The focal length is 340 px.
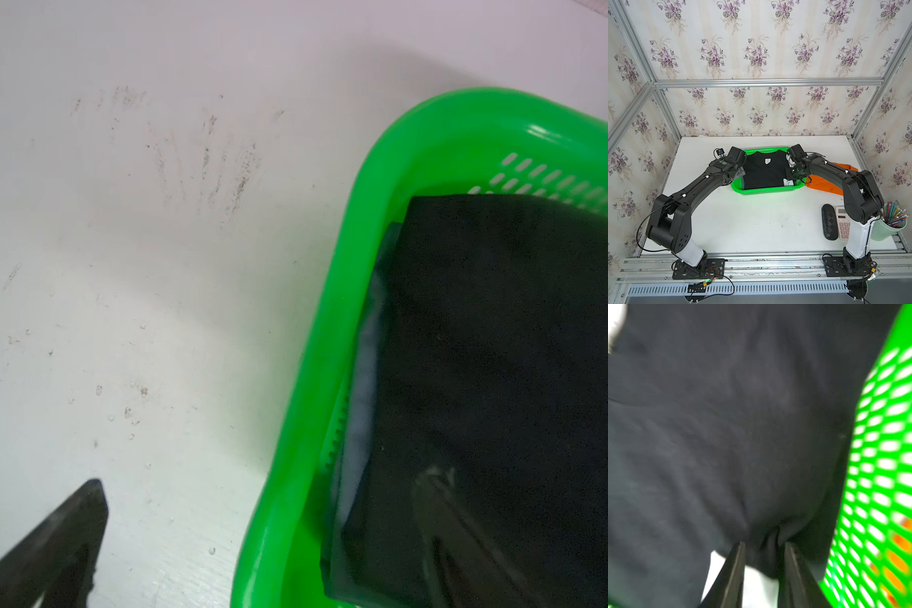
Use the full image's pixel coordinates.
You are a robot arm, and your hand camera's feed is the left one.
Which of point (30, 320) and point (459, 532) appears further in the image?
point (30, 320)

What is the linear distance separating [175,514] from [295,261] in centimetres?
16.5

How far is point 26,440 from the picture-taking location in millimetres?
187

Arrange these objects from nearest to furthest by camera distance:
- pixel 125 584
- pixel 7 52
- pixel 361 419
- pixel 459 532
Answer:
pixel 459 532
pixel 361 419
pixel 125 584
pixel 7 52

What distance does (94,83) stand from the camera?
220 millimetres

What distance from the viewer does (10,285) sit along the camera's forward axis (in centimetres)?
19.5

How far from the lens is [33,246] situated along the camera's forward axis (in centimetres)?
20.0

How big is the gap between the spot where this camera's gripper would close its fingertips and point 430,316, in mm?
131

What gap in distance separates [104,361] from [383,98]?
0.846 feet

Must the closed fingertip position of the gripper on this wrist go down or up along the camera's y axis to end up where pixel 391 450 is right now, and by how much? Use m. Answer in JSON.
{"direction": "down", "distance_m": 0.019}

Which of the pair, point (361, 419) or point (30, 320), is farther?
point (30, 320)

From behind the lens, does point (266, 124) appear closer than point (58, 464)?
No

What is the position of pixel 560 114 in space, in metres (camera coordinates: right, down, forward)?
(0.110, -0.077, 0.161)

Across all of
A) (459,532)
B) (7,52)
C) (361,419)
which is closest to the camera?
(459,532)

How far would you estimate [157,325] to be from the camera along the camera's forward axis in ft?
0.685

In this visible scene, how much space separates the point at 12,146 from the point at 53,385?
151 millimetres

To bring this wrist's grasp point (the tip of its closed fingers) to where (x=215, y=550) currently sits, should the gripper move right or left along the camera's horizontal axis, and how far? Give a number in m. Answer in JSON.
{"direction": "left", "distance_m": 0.043}

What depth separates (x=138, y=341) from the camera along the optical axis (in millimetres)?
206

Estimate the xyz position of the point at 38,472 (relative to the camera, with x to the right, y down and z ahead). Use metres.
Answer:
(-0.158, 0.094, 0.187)

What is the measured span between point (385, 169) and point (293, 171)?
114mm

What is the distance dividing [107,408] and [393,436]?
0.167m

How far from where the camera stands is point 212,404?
210mm

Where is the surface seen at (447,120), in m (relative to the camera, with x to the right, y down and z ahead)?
(0.058, -0.072, 0.149)

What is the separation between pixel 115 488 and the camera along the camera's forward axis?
0.194 meters

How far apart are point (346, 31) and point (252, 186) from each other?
13.6 centimetres

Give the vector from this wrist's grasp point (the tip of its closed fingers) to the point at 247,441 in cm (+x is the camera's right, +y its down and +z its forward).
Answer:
(-2.6, 3.0, 11.6)

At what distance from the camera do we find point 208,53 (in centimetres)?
23.7
